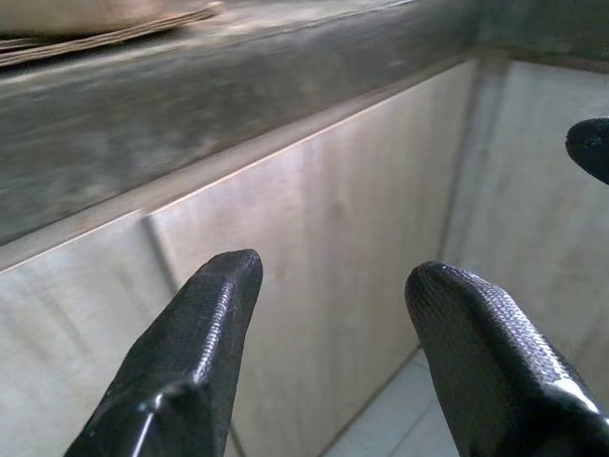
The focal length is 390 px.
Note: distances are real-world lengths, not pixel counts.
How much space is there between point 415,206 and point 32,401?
0.478m

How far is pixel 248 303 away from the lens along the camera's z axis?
0.092 meters

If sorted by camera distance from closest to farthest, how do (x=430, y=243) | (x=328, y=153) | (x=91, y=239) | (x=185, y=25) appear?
(x=91, y=239) < (x=185, y=25) < (x=328, y=153) < (x=430, y=243)

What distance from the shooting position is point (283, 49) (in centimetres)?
29.7

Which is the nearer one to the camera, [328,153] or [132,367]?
[132,367]

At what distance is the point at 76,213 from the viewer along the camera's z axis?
0.242 m

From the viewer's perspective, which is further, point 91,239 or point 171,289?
point 171,289

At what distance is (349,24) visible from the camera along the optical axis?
1.096 feet

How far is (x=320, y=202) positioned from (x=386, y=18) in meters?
0.182

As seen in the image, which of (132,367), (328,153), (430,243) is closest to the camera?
(132,367)

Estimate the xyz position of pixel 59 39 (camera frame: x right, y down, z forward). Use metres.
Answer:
(-0.157, -0.121, 0.251)

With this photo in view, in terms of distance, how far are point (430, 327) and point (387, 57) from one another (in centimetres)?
35.6

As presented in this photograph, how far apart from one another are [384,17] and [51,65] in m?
0.275

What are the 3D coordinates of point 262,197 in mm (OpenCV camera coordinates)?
(-36, -27, 342)

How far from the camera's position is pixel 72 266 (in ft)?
0.836

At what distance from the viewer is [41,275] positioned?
0.802 feet

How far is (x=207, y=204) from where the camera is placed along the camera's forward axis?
0.994 ft

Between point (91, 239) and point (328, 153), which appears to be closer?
point (91, 239)

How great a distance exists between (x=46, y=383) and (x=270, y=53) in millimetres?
286

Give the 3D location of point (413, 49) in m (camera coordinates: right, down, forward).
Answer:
(0.114, -0.187, 0.409)

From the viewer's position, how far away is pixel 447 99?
0.500m

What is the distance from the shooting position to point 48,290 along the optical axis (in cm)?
25.1

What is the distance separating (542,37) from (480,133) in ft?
0.532
